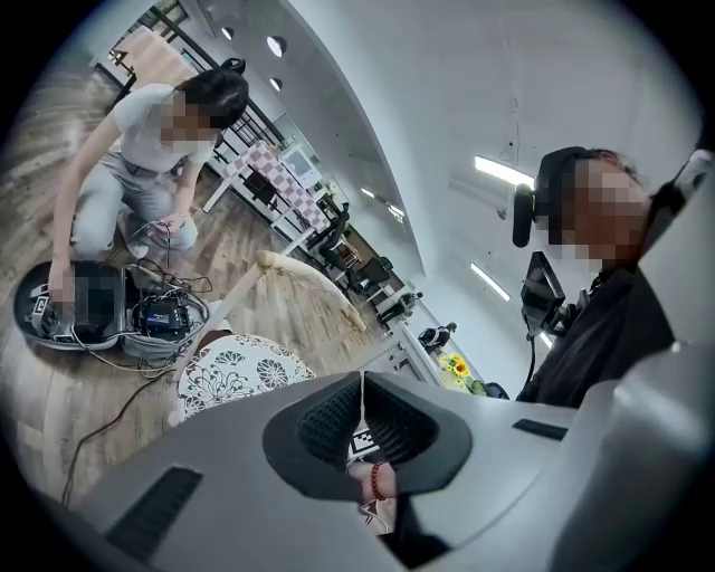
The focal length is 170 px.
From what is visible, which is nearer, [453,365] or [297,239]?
[453,365]

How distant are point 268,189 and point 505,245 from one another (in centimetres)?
510.6

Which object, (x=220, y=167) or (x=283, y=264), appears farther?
(x=220, y=167)

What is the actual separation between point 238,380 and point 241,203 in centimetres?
262.5

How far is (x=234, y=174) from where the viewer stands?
1.05 metres

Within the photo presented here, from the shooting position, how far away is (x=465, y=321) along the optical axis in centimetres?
454.5

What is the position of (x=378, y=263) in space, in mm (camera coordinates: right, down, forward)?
(348, -431, 3036)

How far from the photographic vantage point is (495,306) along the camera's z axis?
427.9 cm

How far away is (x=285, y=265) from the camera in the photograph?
1.055 feet

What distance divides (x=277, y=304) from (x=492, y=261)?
4.91 metres

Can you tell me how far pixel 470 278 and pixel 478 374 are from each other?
300.0 cm

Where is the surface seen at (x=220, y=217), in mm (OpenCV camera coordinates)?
(-1400, -704, 1354)

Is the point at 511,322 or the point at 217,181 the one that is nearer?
the point at 217,181

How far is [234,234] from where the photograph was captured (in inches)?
56.09

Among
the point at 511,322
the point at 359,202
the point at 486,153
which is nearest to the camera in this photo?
the point at 486,153

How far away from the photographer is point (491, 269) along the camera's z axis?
3.95 meters

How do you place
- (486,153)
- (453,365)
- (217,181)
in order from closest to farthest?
(453,365)
(217,181)
(486,153)

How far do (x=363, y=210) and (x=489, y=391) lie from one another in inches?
259.03

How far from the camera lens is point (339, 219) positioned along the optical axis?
3.00m

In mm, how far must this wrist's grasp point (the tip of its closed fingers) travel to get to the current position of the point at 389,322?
5344

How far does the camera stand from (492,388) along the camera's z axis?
3.804 feet

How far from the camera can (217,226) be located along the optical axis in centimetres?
122.9

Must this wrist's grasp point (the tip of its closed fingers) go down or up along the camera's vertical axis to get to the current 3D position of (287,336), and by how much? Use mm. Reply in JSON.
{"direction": "down", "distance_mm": 344}

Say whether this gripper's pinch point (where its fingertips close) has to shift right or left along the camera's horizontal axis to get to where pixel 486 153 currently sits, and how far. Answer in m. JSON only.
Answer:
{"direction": "right", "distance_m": 2.364}

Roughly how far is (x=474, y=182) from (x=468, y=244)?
1.95m

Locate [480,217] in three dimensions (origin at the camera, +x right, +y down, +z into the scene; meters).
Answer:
(2.963, -1.693, 3.413)

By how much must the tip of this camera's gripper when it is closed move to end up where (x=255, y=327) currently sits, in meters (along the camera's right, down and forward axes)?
(-0.704, 0.224, 0.904)
